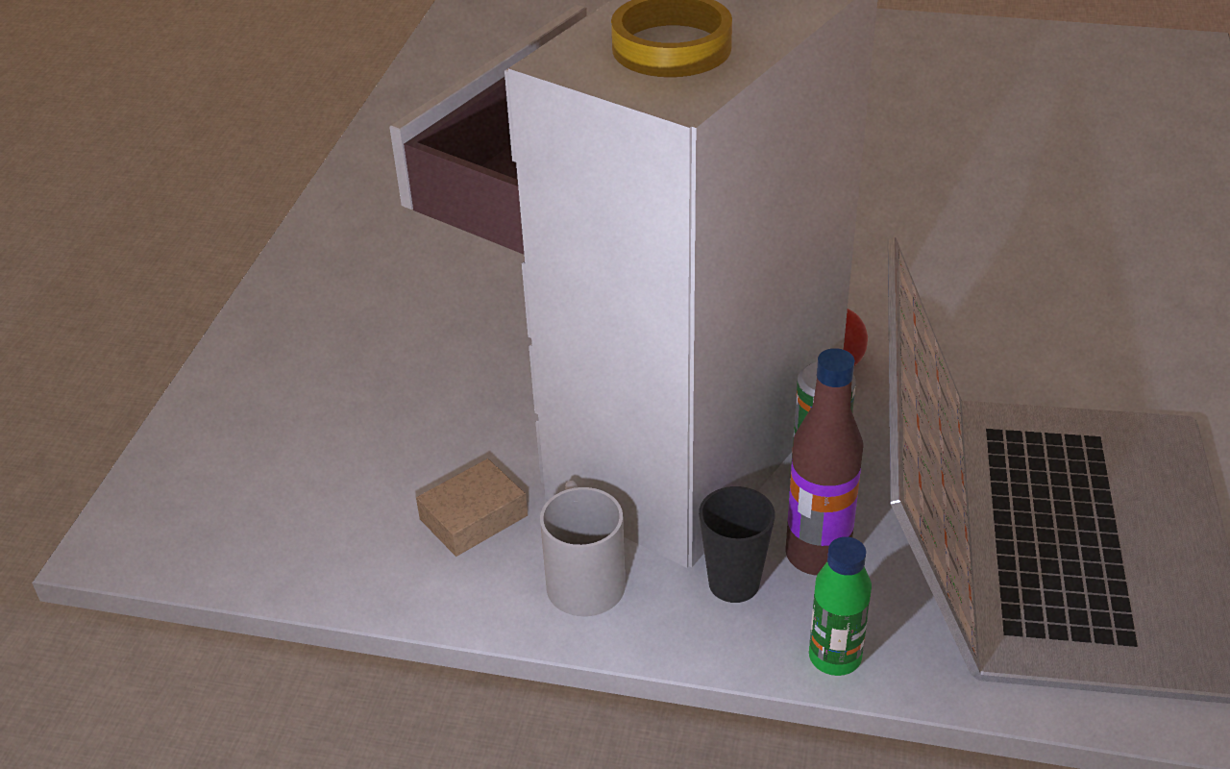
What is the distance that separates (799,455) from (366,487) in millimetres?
443

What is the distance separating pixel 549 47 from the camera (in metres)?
1.099

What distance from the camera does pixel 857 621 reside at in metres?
1.163

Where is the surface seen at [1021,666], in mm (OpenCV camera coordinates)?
(343, 237, 1192)

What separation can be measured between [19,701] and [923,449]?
1.394 m

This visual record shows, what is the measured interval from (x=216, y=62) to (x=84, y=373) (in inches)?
45.15

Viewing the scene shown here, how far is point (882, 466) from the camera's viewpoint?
4.578ft

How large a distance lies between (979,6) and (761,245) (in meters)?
2.583

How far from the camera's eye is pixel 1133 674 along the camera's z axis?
1.183 metres

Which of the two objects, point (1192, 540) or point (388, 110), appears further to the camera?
point (388, 110)

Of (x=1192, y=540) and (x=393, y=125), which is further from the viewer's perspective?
(x=1192, y=540)

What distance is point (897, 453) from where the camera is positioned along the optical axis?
1111 mm

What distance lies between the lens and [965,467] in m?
1.370

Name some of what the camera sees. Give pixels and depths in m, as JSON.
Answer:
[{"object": "cup", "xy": [735, 557], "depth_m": 1.219}, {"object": "mug", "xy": [585, 566], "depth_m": 1.220}]

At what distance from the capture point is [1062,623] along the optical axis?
1226 mm

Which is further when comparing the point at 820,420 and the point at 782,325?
the point at 782,325

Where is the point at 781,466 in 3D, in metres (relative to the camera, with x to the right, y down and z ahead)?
(0.165, 0.081, 1.400)

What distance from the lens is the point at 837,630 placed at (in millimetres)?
1167
